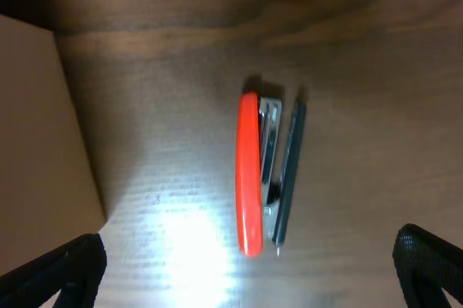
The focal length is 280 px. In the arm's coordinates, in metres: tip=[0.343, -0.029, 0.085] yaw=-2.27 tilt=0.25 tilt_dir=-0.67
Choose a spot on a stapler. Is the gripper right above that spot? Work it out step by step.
Stapler: pixel (262, 195)
Spot straight below the gripper: (241, 189)
Offset right in the image ≈ 0.014 m
Offset up in the image ≈ -0.009 m
Image right, in the arm's axes = (cos(yaw), sin(yaw)) = (cos(-2.27), sin(-2.27)) = (-0.644, -0.765)
Image up, in the arm's axes = (-sin(yaw), cos(yaw)) = (0.765, -0.644)
Move = offset right · image right + offset up · image up = 0.014 · (-0.644, -0.765) + (-0.009) · (0.765, -0.644) = (-0.016, -0.005) m
Target = tip + move = (0.343, -0.029) + (-0.016, -0.005) = (0.327, -0.034) m
Length of the move = √((-0.016)² + (-0.005)²) = 0.017 m
Lined up (within 0.02 m)? 0.017 < 0.02, so yes
